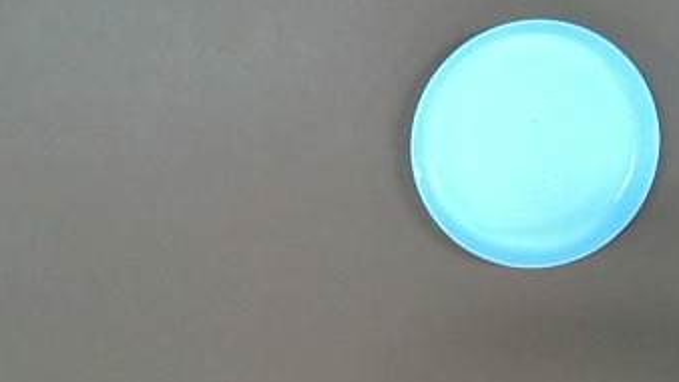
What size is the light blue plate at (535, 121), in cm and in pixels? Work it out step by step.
Real span ≈ 18.3 cm
Edges: (535, 21), (535, 266)
Span in the image = 266 − 21 = 245 px
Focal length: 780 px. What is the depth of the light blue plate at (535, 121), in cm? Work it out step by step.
Distance from the camera = focal length × real span / span in the image = 780 × 18.3 / 245 = 58.3 cm
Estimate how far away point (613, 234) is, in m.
0.59
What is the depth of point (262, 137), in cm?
61.1
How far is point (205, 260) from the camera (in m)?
0.63
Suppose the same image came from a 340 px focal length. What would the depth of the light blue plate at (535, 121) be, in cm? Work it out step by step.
Distance from the camera = focal length × real span / span in the image = 340 × 18.3 / 245 = 25.4 cm
